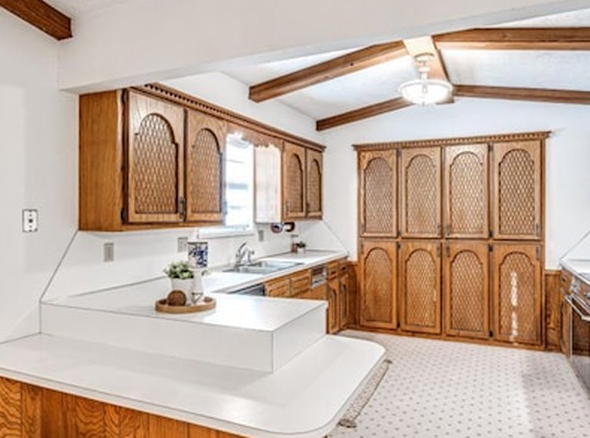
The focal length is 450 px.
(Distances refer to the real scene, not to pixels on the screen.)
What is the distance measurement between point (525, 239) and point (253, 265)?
109 inches

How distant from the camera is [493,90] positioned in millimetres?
4548

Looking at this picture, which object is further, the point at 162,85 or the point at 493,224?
the point at 493,224

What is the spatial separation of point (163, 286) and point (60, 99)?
134cm

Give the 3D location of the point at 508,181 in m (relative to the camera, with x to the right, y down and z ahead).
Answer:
(2.20, -0.39, 4.66)

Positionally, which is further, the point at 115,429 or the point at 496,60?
the point at 496,60

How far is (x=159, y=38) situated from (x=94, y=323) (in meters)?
1.50

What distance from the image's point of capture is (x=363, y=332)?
5221 millimetres

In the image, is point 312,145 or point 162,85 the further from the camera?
point 312,145

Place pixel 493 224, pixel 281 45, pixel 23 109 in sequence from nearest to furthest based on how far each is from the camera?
1. pixel 281 45
2. pixel 23 109
3. pixel 493 224

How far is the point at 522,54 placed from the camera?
3520 millimetres

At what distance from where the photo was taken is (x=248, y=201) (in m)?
4.23

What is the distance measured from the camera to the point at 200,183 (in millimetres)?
3207

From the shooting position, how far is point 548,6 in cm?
154

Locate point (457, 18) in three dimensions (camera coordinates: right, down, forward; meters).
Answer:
(0.59, -0.72, 1.63)

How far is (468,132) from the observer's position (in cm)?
482

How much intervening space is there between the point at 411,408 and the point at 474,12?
2.65m

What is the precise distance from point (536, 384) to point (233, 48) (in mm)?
3479

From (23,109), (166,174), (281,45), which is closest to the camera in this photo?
(281,45)

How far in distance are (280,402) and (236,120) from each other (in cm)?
254

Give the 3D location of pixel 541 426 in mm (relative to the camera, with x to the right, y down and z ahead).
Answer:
(1612, 1360, 2959)

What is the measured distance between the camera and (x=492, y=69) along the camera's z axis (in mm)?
3975

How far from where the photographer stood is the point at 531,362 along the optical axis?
13.8 ft
